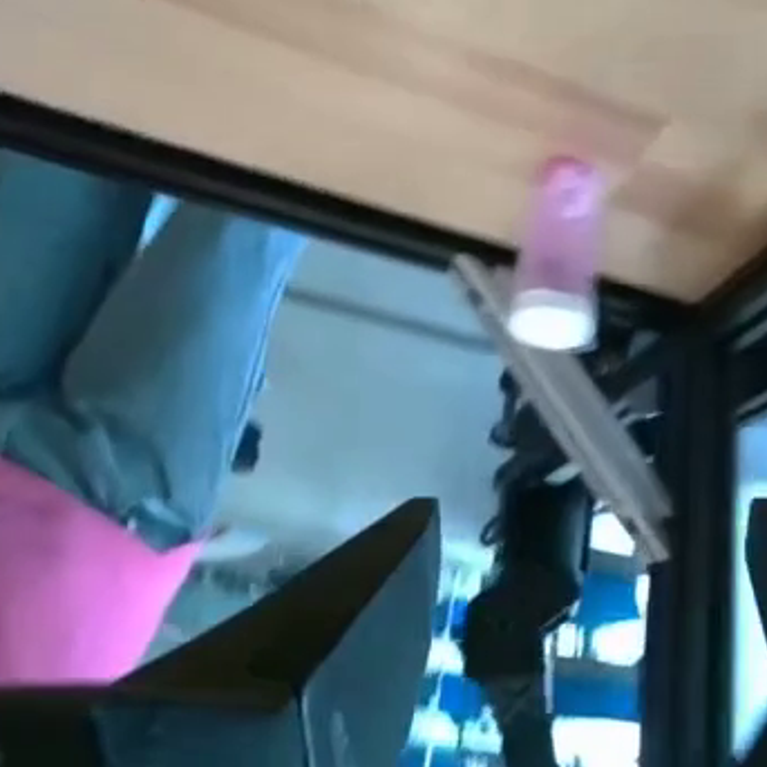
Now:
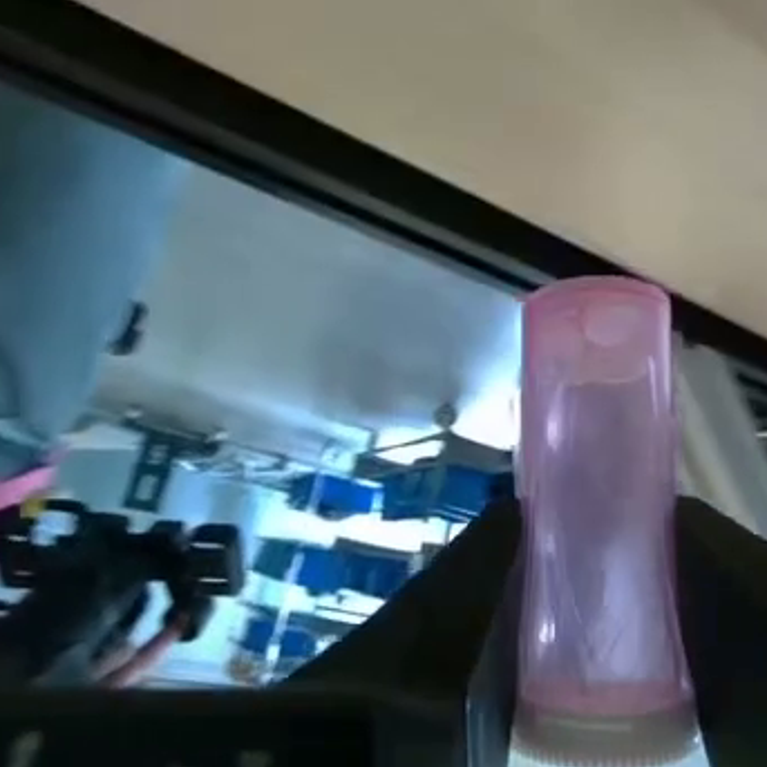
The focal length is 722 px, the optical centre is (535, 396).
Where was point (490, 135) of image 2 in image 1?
[321, 134]
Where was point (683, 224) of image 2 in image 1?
[434, 163]
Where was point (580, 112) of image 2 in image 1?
[349, 110]
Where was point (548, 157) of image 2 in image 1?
[352, 140]
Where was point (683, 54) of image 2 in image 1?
[364, 69]
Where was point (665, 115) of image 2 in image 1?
[380, 101]
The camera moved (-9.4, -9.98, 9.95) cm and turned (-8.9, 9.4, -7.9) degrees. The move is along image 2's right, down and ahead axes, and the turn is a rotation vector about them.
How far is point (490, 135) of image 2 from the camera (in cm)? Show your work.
In image 1: (321, 134)
Lens distortion: small
Corrected for the turn = (321, 134) rotated by (8.9, -9.4, 7.9) degrees = (214, -65)
Disparity in x = 214 - 490 = -276 px
Pixels from centre = 214 - 535 = -321 px
Depth = (focal length * move right - pixels from centre * move ahead) / disparity = (722 * (-9.4) - (-321) * 9.95) / (-276) = (-6786.8 - (-3193.95)) / (-276) = -3592.85 / (-276) = 13.0 cm
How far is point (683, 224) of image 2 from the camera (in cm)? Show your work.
In image 1: (434, 163)
Lens distortion: small
Corrected for the turn = (434, 163) rotated by (8.9, -9.4, 7.9) degrees = (343, -1)
Disparity in x = 343 - 683 = -340 px
Pixels from centre = 343 - 535 = -192 px
Depth = (focal length * move right - pixels from centre * move ahead) / disparity = (722 * (-9.4) - (-192) * 9.95) / (-340) = (-6786.8 - (-1910.4)) / (-340) = -4876.4 / (-340) = 14.3 cm
